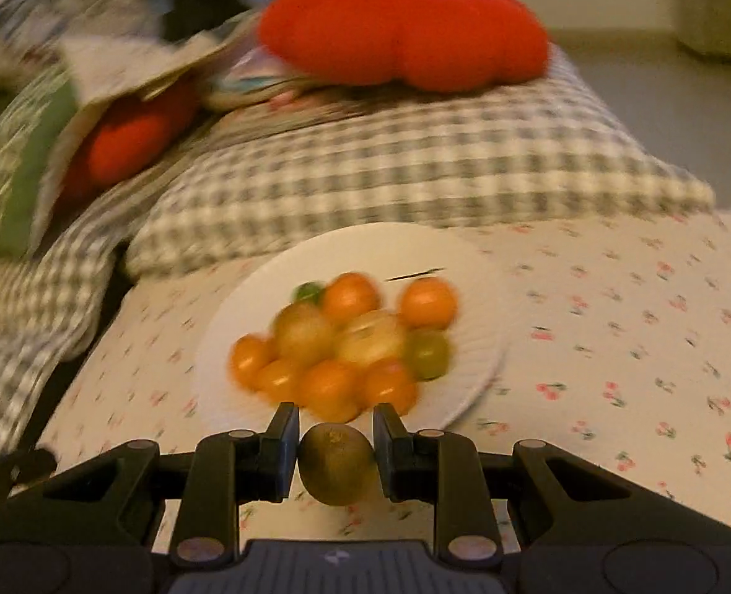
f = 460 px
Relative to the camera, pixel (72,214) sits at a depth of 55.1 centimetres.
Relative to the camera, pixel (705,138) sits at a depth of 105.0 centimetres.
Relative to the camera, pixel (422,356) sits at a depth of 24.9 centimetres.
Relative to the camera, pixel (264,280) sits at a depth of 35.6 centimetres.
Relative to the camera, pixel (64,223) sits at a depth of 53.0 centimetres.
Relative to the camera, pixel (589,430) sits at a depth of 23.8 centimetres.
